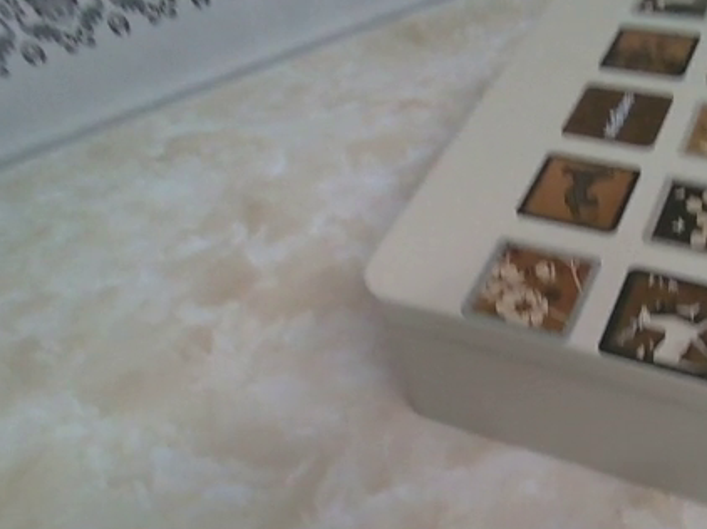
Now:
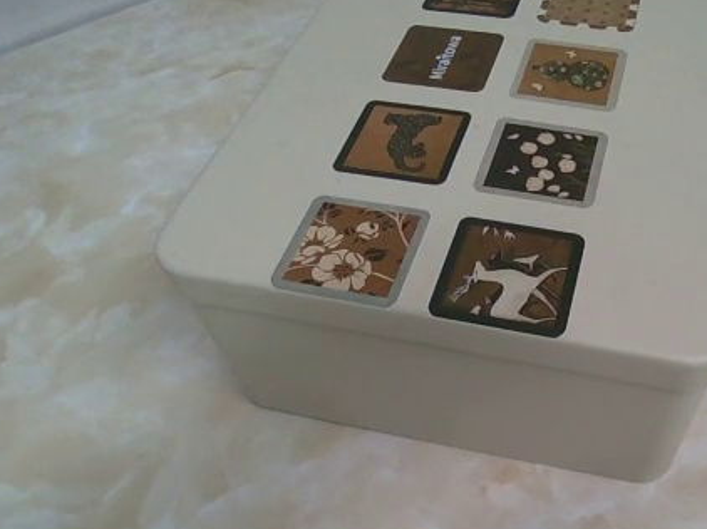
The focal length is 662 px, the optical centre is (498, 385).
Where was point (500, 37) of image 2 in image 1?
[670, 97]
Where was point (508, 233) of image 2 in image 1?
[672, 285]
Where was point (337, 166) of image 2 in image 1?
[519, 211]
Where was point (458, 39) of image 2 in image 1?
[631, 97]
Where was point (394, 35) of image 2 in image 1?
[573, 91]
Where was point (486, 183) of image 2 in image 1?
[654, 236]
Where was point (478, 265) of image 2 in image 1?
[643, 312]
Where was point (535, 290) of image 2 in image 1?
[695, 339]
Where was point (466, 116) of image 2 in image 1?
[636, 172]
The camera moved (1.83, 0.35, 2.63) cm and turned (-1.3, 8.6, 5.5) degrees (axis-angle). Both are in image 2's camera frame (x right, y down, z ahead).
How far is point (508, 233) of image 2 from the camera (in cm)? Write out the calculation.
In image 1: (672, 285)
Lens distortion: small
Corrected for the turn = (672, 285) rotated by (1.3, -8.6, -5.5) degrees = (559, 261)
Parallax in x = 559 - 508 = 51 px
Pixels from centre = 559 - 498 = 61 px
Depth = (focal length * move right - pixels from centre * move ahead) / parallax = (662 * 1.83 - 61 * 2.63) / 51 = (1211.46 - 160.43) / 51 = 1051.03 / 51 = 20.6 cm
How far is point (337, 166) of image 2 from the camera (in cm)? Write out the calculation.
In image 1: (519, 211)
Lens distortion: small
Corrected for the turn = (519, 211) rotated by (1.3, -8.6, -5.5) degrees = (401, 197)
Parallax in x = 401 - 337 = 64 px
Pixels from centre = 401 - 498 = -97 px
Depth = (focal length * move right - pixels from centre * move ahead) / parallax = (662 * 1.83 - (-97) * 2.63) / 64 = (1211.46 - (-255.11)) / 64 = 1466.57 / 64 = 22.9 cm
